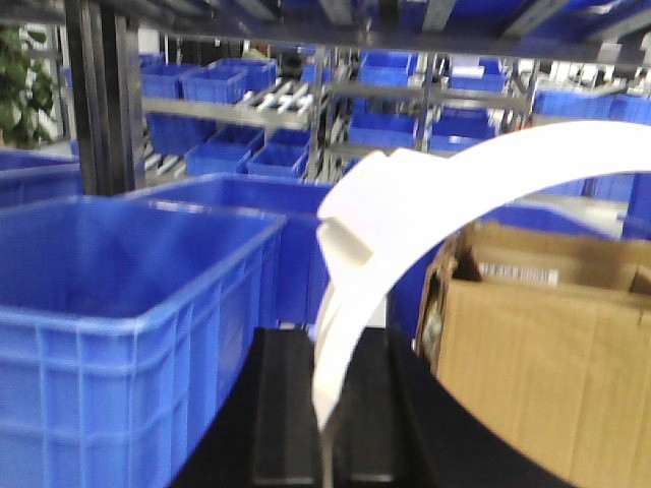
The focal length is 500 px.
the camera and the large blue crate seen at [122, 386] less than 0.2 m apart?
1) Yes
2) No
2) No
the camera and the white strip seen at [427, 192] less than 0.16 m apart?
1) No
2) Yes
2) Yes
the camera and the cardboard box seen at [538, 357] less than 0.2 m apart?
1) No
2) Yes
1) No
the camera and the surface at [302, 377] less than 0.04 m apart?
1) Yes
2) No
2) No
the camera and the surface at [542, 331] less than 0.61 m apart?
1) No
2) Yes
2) Yes
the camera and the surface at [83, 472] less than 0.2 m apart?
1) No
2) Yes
1) No
